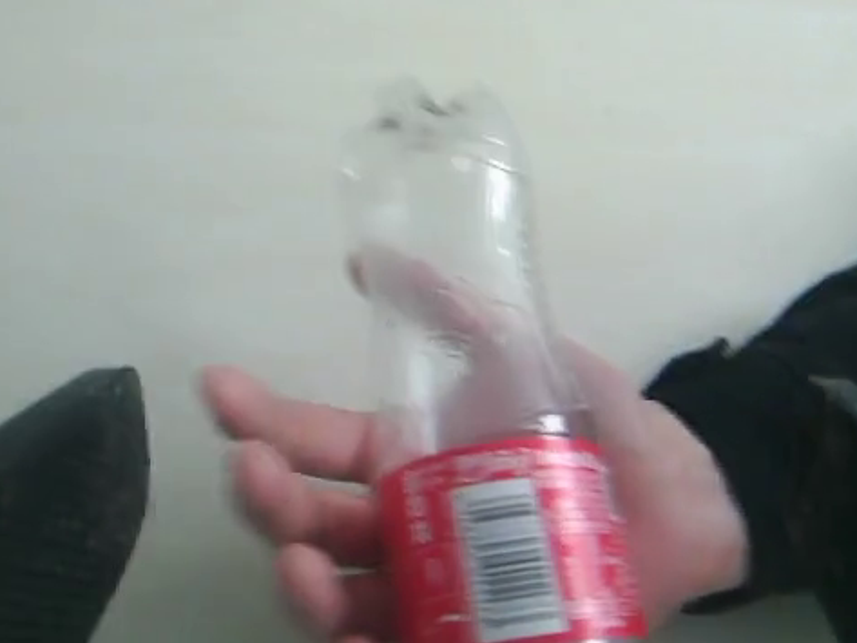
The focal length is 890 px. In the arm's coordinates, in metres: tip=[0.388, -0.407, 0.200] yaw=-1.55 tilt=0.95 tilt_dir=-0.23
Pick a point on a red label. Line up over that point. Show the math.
Red label: at (504, 540)
Where the gripper would land: (317, 574)
Offset right in the image ≈ 0.034 m
Offset up in the image ≈ 0.004 m
Image right, in the arm's axes = (cos(yaw), sin(yaw)) = (cos(-1.55), sin(-1.55)) = (0.021, -1.000)
Image up, in the arm's axes = (-sin(yaw), cos(yaw)) = (1.000, 0.021)
Move = offset right × image right + offset up × image up = 0.034 × (0.021, -1.000) + 0.004 × (1.000, 0.021) = (0.005, -0.034) m
Target = tip + move = (0.388, -0.407) + (0.005, -0.034) = (0.393, -0.441) m
Distance to move = √(0.005² + (-0.034)²) = 0.034 m
Lined up before the move (within 0.02 m)? 0.034 ≥ 0.02, so no
